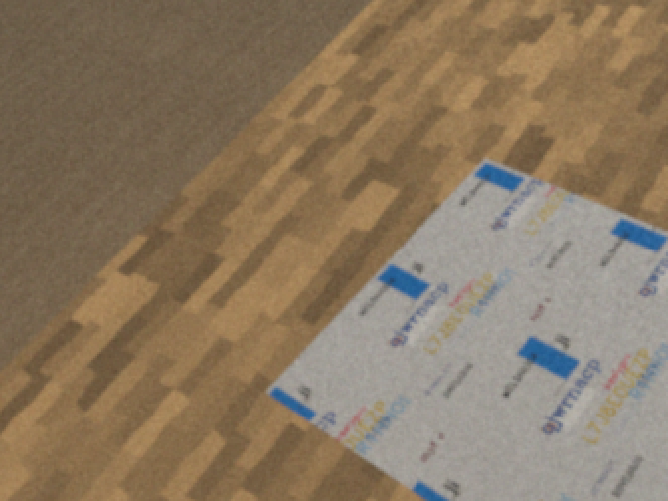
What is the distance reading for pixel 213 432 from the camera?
0.383 m

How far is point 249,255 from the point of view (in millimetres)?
464

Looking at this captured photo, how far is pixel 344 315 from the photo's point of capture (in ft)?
1.352

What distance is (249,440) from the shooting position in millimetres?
374

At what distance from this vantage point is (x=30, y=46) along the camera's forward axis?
2.227 meters
